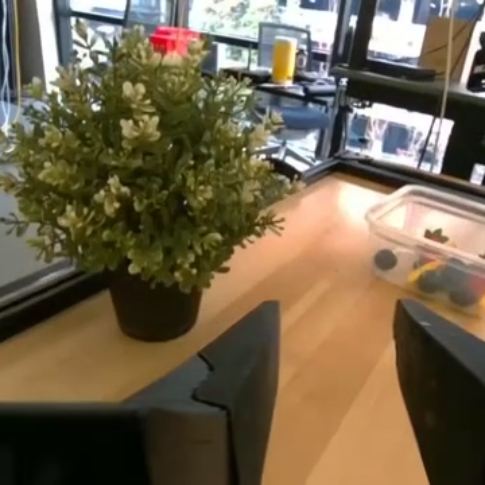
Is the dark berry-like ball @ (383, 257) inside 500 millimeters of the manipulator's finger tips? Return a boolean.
true

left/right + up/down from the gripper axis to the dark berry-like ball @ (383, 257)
79 millimeters right / 115 millimeters down

